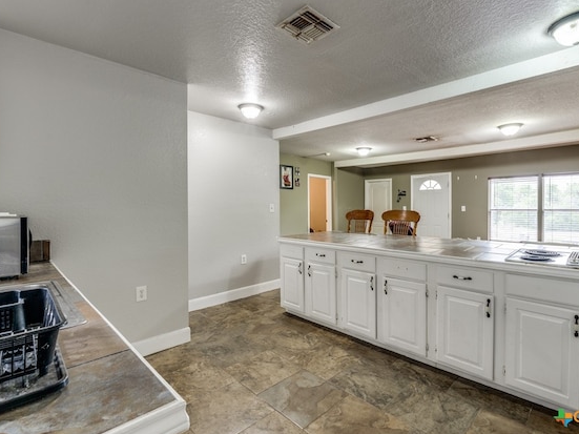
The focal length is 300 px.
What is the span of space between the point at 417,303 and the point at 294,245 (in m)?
1.42

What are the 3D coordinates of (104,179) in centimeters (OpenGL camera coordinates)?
(-142, 29, -244)

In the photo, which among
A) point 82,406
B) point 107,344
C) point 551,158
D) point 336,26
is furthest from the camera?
point 551,158

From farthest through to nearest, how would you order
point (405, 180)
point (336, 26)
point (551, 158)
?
point (405, 180) > point (551, 158) > point (336, 26)

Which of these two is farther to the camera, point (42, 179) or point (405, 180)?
point (405, 180)

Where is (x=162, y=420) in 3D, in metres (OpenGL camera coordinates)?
(-0.25, -0.41, -0.63)

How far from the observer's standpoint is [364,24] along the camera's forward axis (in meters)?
1.86

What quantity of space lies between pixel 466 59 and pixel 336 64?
3.22ft

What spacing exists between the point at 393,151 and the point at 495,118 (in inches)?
101

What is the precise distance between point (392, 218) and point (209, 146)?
8.97 feet

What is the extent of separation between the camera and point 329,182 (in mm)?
7333

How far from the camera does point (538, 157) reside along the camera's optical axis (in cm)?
524

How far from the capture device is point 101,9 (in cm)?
180

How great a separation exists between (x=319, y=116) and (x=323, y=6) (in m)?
2.12

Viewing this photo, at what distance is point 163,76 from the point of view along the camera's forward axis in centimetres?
268

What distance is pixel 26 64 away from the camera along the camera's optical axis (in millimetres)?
2122

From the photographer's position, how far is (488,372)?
1.94 metres

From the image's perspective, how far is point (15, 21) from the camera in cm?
195

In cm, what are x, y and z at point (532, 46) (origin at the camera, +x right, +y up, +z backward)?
(170, 119, -202)

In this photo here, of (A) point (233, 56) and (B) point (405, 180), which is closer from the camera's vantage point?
(A) point (233, 56)

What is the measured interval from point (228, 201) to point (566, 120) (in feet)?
14.8

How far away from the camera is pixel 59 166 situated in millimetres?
2248
